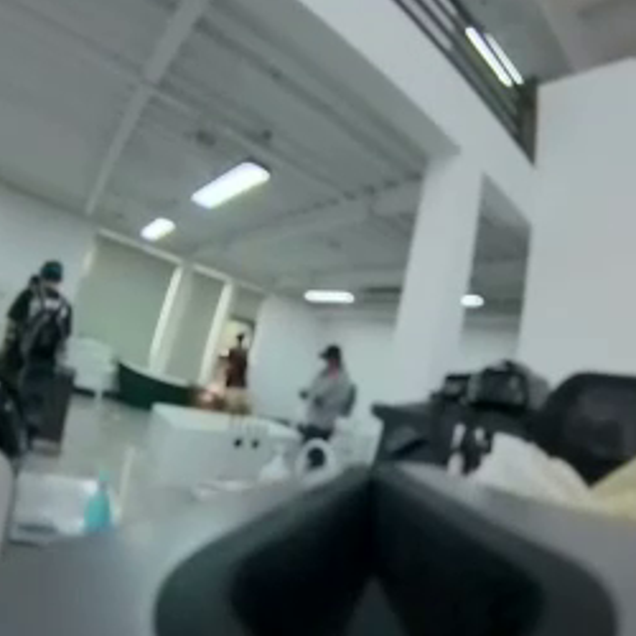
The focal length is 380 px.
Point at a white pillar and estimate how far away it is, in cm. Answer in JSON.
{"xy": [441, 276], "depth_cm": 180.3}
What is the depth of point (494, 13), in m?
4.427
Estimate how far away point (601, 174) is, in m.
2.337
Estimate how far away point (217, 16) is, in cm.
163.5
